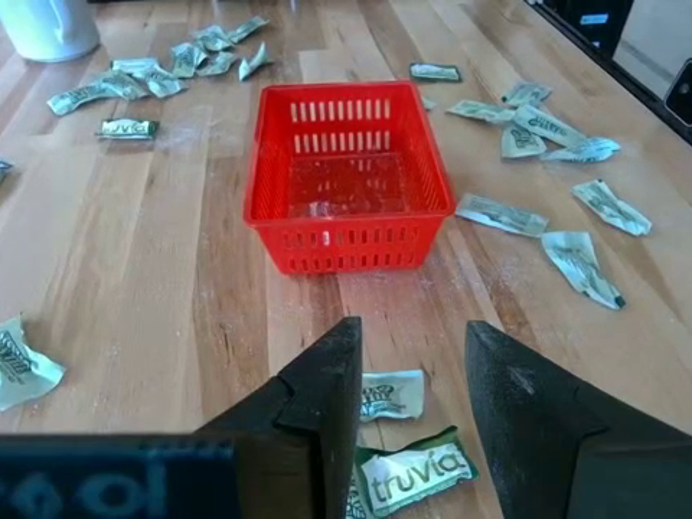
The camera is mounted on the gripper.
I need to center on the red basket near (356, 228). Shift left or right? Reply in plain English. -> Left, no doubt.
In the wrist cam, what up/down offset separates the end effector's pointing axis from the green sachet near (405, 475)? Reply in plain English. -> Jog 10.1 centimeters down.
how much further forward from the gripper tips to the red basket near (356, 228)
Reply in plain English. -> Looks like 14.8 centimeters.
What is the depth gap between the gripper fingertips and the green sachet near (405, 475), along the approach direction only? Reply in plain English. -> About 6.3 centimeters.
